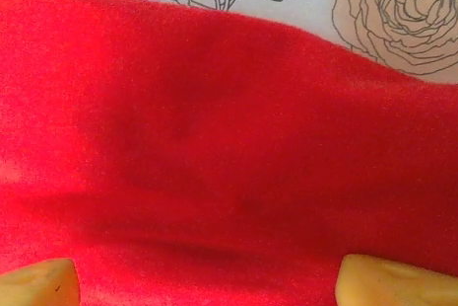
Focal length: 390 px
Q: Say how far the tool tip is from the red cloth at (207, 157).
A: About 0.028m
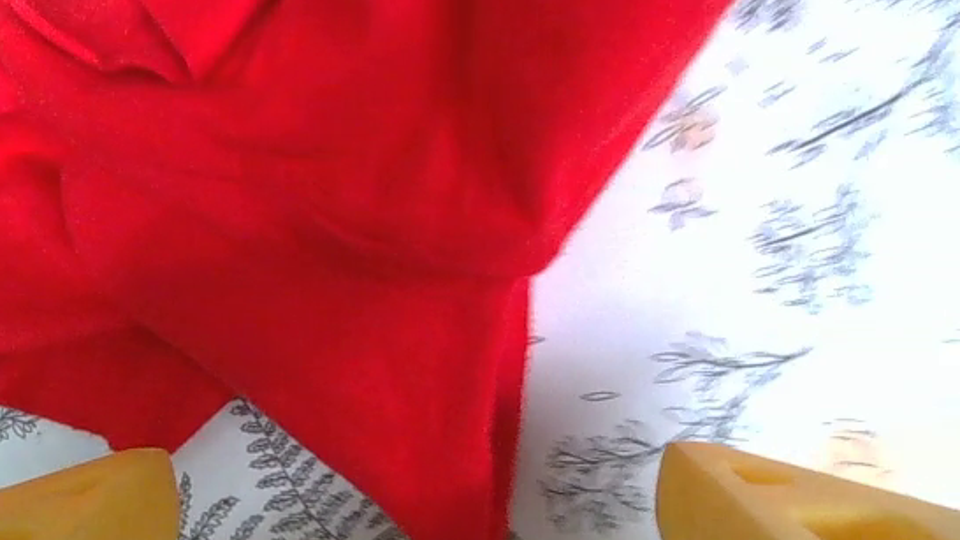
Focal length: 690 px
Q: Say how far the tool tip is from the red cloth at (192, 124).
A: About 0.081m
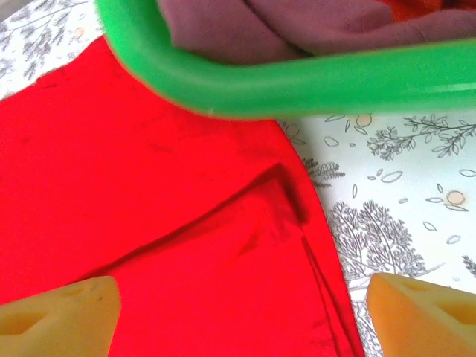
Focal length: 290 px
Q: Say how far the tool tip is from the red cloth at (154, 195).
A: About 0.131m
